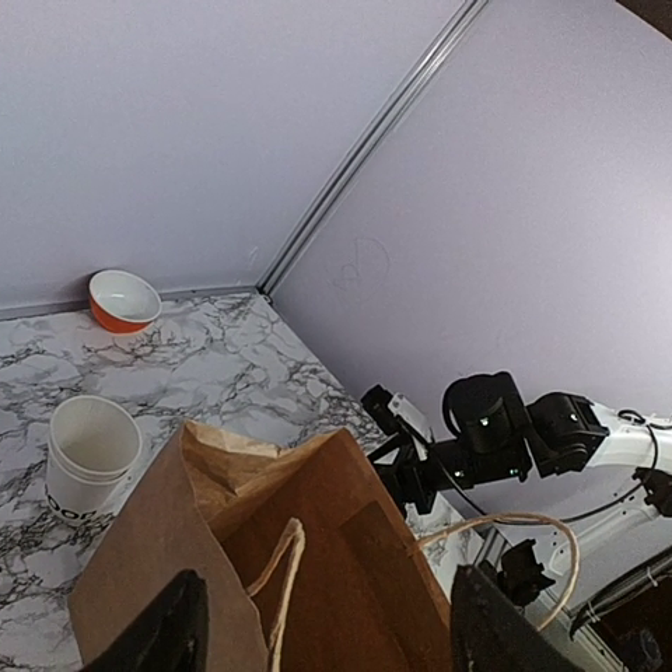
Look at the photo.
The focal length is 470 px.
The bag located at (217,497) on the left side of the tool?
Yes.
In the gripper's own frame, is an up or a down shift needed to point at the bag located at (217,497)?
Down.
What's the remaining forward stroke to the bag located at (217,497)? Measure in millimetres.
About 150 millimeters.
